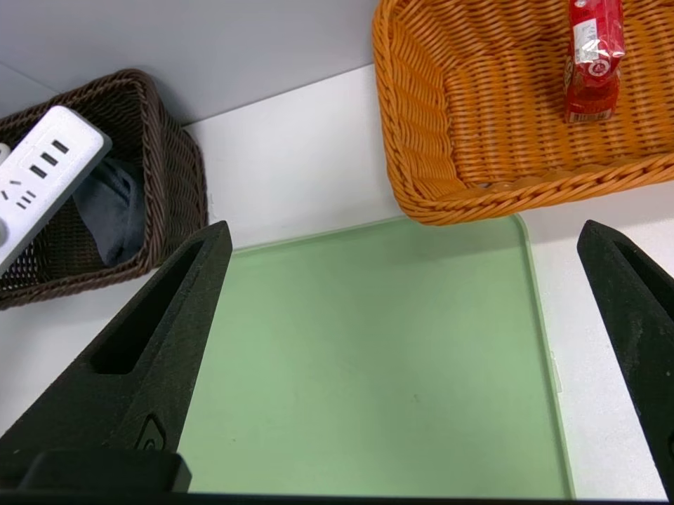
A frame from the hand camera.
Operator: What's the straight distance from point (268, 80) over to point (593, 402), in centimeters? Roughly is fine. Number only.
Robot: 41
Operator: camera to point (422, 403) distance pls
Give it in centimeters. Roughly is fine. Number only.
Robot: 37
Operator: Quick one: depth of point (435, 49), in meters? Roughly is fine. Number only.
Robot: 0.39
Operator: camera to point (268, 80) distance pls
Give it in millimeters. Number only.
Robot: 471
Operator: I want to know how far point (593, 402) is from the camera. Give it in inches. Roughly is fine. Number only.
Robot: 13
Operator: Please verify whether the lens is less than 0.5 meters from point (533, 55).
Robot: Yes
